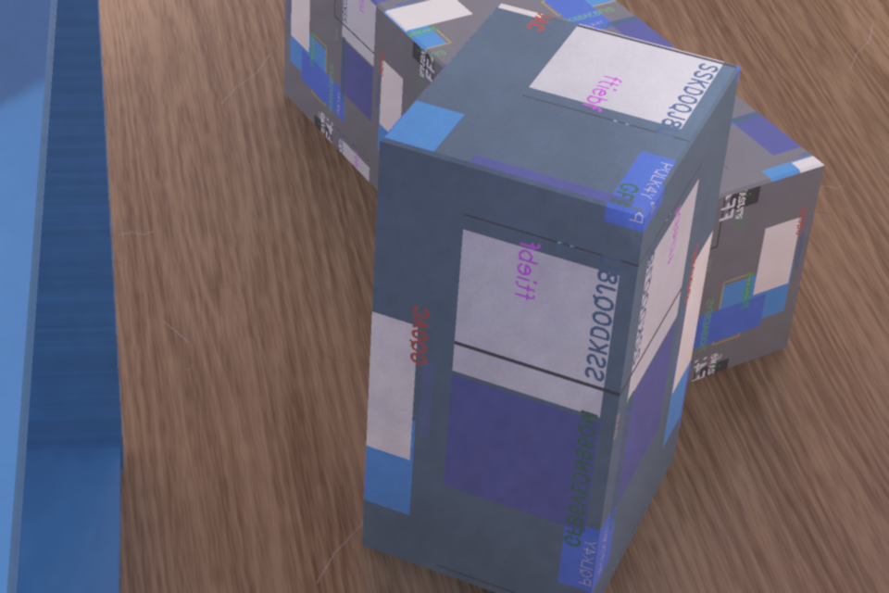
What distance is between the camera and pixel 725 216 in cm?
56.3

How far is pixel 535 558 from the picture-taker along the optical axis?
512mm

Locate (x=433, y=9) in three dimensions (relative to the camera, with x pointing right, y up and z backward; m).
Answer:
(-0.003, 0.091, -0.631)

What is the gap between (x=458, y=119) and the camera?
0.47m

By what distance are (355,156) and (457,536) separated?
0.20 m

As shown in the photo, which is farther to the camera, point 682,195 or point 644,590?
point 644,590

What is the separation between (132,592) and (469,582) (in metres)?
0.09

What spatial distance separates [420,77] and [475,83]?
143 mm

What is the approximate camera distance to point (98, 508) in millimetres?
531

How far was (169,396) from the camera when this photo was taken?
581 millimetres

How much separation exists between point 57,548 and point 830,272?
0.27 meters

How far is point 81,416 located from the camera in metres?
0.54

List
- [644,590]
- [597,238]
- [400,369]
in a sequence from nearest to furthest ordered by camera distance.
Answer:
[597,238] < [400,369] < [644,590]

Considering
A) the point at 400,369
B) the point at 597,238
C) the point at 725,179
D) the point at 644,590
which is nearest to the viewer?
the point at 597,238

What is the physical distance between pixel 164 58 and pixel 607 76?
0.937ft

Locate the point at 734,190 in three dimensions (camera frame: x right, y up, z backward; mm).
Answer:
(81, 30, -560)

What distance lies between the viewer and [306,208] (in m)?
0.66

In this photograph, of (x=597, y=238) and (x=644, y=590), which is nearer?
(x=597, y=238)

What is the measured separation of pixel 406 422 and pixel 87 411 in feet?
0.31

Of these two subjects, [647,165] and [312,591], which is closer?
[647,165]

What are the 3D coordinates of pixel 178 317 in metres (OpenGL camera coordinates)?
(-0.081, -0.006, -0.610)

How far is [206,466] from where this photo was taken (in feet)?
1.83

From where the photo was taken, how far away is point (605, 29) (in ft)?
2.06
